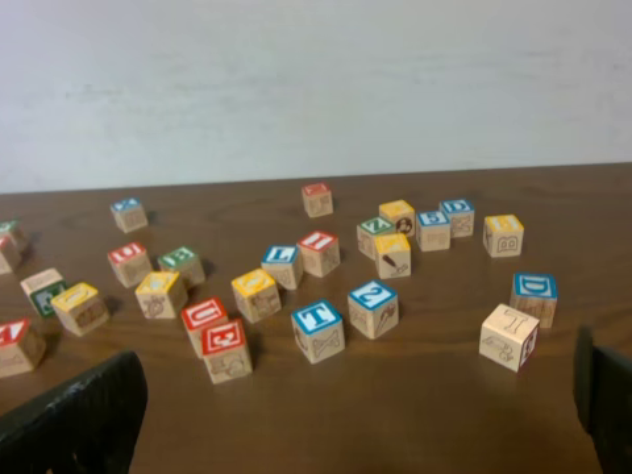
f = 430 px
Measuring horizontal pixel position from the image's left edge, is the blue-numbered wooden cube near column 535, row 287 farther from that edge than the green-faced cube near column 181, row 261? Yes.
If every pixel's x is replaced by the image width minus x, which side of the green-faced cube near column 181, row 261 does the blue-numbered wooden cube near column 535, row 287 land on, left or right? Left.
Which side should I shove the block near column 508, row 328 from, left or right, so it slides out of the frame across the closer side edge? Left.
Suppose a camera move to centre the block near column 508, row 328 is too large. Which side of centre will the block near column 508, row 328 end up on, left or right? Left.
